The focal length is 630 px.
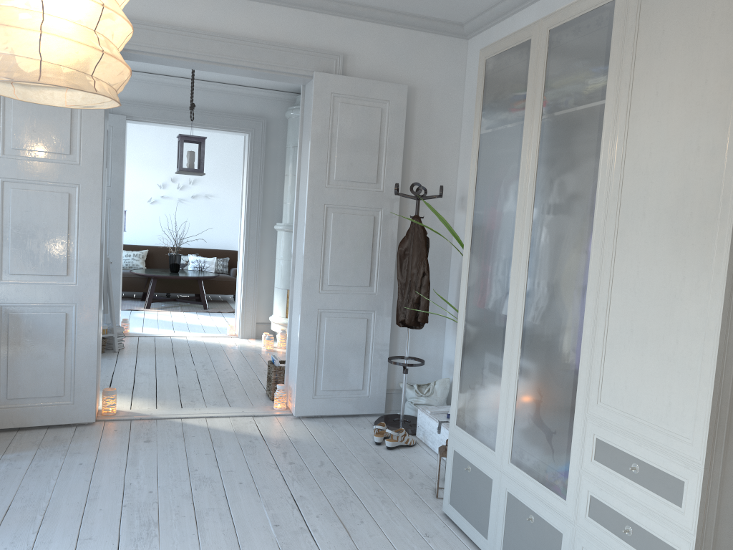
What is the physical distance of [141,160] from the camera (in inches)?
413

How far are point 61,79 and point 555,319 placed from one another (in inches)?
143

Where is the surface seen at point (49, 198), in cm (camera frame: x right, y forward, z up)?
(-186, 373, 52)

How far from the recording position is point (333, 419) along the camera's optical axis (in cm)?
445

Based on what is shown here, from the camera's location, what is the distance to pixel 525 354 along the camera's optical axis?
4.64 meters

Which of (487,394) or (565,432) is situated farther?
(487,394)

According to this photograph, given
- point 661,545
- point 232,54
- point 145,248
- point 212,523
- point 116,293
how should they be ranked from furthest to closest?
point 145,248, point 116,293, point 232,54, point 212,523, point 661,545

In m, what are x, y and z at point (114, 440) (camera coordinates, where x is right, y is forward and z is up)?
(-1.49, 3.75, -0.91)

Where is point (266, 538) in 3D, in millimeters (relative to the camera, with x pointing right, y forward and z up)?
(-424, 2698, -1072)

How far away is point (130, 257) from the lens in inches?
400

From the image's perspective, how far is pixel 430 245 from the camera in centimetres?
467

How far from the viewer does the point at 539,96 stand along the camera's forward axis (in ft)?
7.91

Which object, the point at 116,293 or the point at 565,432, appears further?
the point at 116,293

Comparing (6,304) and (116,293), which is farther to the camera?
(116,293)

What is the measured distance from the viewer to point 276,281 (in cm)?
705

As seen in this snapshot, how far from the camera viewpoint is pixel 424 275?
413 centimetres

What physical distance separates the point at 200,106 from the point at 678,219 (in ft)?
20.0

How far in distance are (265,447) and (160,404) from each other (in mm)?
1146

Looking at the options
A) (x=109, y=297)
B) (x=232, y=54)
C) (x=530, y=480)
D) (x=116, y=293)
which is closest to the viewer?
(x=530, y=480)

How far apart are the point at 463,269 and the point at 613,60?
1.17 metres

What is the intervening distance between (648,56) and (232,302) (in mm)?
9127

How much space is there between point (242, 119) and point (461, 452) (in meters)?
5.20

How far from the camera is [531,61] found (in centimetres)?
247
